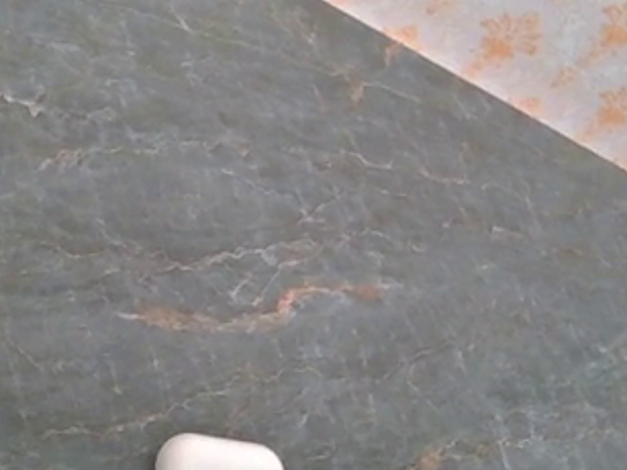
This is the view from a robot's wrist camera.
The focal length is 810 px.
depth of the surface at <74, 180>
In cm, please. roughly 38.2 cm
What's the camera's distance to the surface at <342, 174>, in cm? roughly 51.3 cm
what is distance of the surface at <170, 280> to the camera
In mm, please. roughly 387 mm
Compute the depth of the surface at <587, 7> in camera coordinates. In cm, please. roughly 66.2 cm
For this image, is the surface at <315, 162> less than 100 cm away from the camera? yes
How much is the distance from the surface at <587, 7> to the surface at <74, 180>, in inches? roughly 18.1 in
